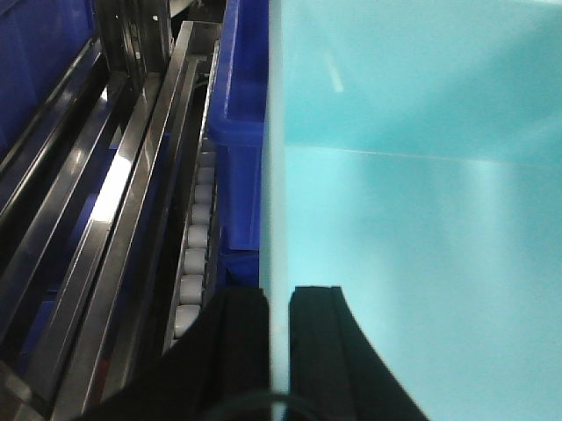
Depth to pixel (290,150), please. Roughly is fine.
About 27 cm from the camera.
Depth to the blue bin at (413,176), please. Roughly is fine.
About 24 cm from the camera.
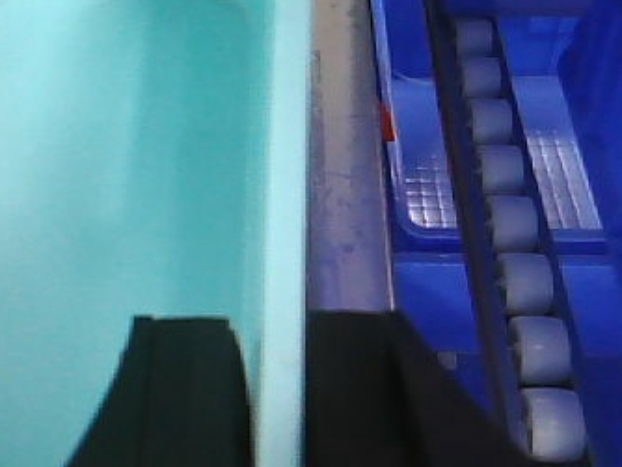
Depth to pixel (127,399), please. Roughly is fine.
About 10 cm from the camera.
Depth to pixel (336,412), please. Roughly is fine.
About 10 cm from the camera.
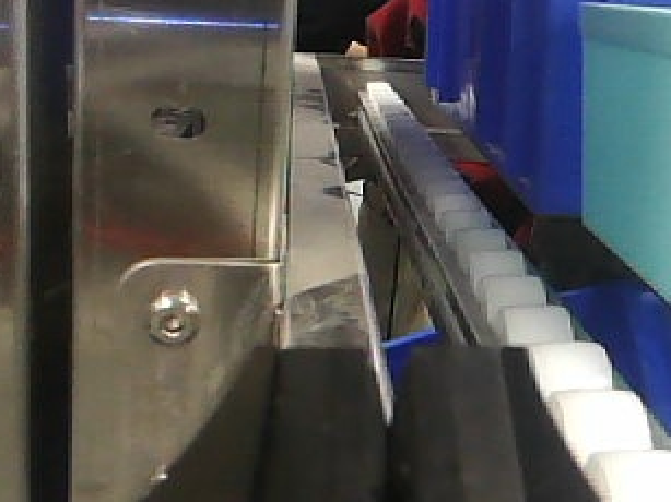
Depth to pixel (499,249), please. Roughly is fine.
About 53 cm from the camera.
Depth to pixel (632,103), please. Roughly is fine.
About 43 cm from the camera.
